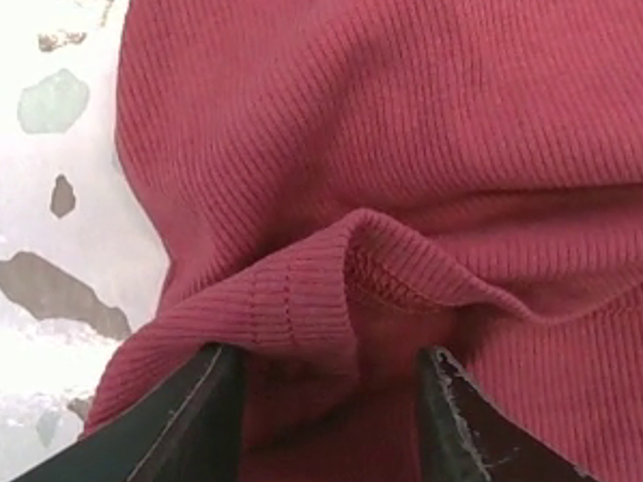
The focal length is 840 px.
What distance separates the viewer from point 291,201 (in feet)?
0.511

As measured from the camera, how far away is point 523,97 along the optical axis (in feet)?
0.476

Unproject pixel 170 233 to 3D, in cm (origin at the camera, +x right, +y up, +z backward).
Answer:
(-2.9, 0.2, -16.7)

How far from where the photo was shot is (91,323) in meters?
0.182

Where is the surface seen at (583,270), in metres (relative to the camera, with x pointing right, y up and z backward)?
(0.049, -0.005, -0.153)

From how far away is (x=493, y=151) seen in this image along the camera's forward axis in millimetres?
147

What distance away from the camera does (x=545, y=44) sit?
0.146 metres

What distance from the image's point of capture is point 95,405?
0.161 m

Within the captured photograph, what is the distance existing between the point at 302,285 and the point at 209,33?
56mm

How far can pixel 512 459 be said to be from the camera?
93 mm

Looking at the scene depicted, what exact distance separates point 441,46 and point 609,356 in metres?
0.069

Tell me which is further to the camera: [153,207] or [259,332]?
[153,207]

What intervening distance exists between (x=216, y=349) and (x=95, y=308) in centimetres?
5.1

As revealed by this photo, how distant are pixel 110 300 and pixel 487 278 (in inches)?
3.16

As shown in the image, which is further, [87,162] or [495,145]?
[87,162]

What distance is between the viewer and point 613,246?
0.150 metres

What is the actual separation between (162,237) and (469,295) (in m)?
0.063

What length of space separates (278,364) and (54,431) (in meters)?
0.060

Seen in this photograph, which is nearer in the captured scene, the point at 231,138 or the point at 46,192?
the point at 231,138

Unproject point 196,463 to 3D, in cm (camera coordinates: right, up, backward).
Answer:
(-1.6, -2.8, -10.7)

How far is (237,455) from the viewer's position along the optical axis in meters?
0.140
